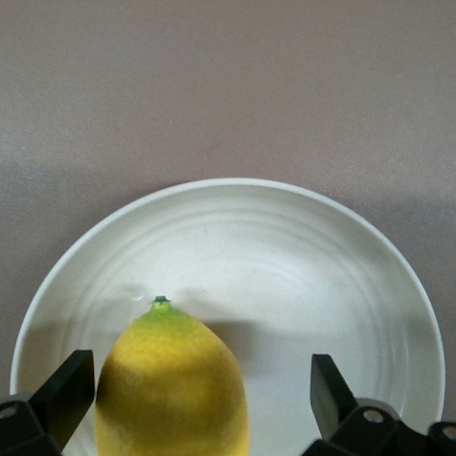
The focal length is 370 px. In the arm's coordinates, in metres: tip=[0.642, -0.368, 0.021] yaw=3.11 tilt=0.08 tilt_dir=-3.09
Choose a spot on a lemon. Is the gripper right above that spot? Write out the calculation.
Lemon: pixel (171, 399)
Where the gripper would land: (203, 371)
Error right in the image ~ -0.011 m
Error up in the image ~ 0.006 m (measured in the arm's xy plane; from this camera angle, the point appears below the landing spot)
Image right, in the arm's axes = (cos(yaw), sin(yaw)) = (cos(3.11), sin(3.11)) = (-1.000, 0.032)
Image up, in the arm's axes = (-sin(yaw), cos(yaw)) = (-0.032, -1.000)
Move = error right * image right + error up * image up = -0.011 * (-1.000, 0.032) + 0.006 * (-0.032, -1.000) = (0.011, -0.006) m
Target = tip + move = (0.642, -0.368) + (0.011, -0.006) = (0.653, -0.374) m
Distance to move = sqrt(0.011**2 + (-0.006)**2) = 0.013 m
Lined up (within 0.02 m)? 0.013 < 0.02, so yes
